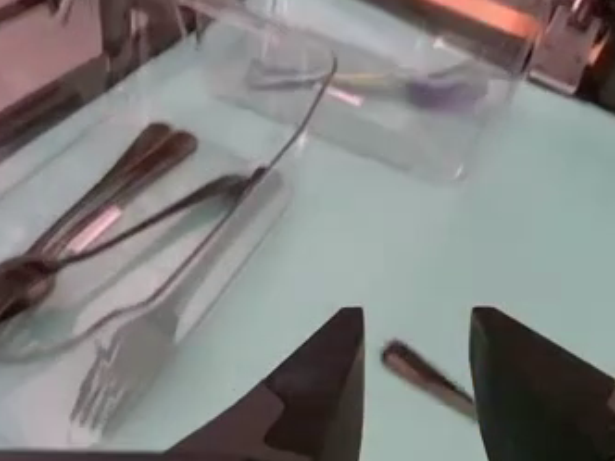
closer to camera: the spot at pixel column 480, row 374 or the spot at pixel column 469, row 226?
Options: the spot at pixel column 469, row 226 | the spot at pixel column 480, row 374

the spot at pixel column 480, row 374

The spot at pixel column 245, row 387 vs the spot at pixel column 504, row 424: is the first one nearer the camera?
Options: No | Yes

No

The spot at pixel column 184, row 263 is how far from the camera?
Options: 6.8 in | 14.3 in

14.3 in

